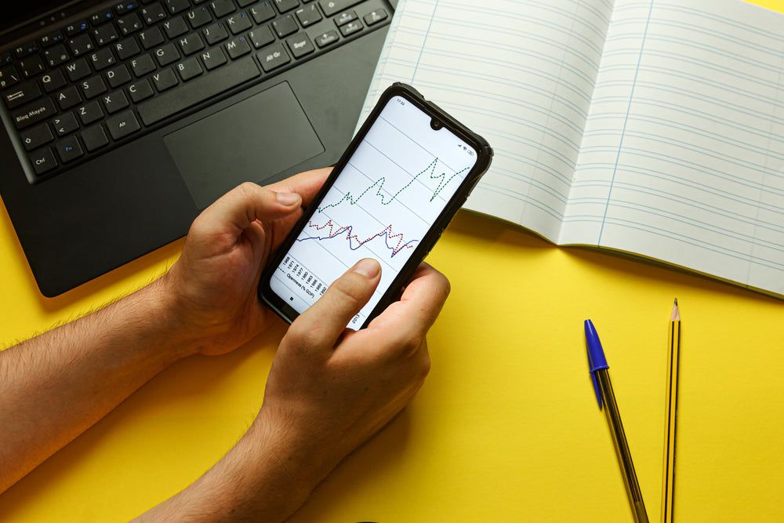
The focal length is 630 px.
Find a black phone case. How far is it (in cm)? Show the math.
Location: (434, 226)
Opposite edges: (279, 315), (462, 125)
Span in the image = sqrt((462 - 279)^2 + (315 - 125)^2) = 264 px
True span ≈ 16.2 cm
Depth = focal length * true span / span in the image = 630 * 16.2 / 264 = 38.7 cm
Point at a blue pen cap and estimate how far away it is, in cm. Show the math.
Location: (594, 357)
Opposite edges: (589, 320), (600, 408)
Span in the image = sqrt((600 - 589)^2 + (408 - 320)^2) = 89 px
True span ≈ 5.7 cm
Depth = focal length * true span / span in the image = 630 * 5.7 / 89 = 40.3 cm
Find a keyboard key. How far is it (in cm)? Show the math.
Location: (197, 91)
Opposite edges: (139, 116), (255, 66)
Span in the image = sqrt((255 - 139)^2 + (116 - 66)^2) = 126 px
True span ≈ 8.9 cm
Depth = focal length * true span / span in the image = 630 * 8.9 / 126 = 44.5 cm
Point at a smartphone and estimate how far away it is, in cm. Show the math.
Location: (379, 205)
Opposite edges: (282, 316), (454, 121)
Span in the image = sqrt((454 - 282)^2 + (316 - 121)^2) = 260 px
True span ≈ 16.3 cm
Depth = focal length * true span / span in the image = 630 * 16.3 / 260 = 39.5 cm
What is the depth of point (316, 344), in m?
0.343
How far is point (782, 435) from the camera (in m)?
0.405
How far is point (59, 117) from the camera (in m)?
0.438
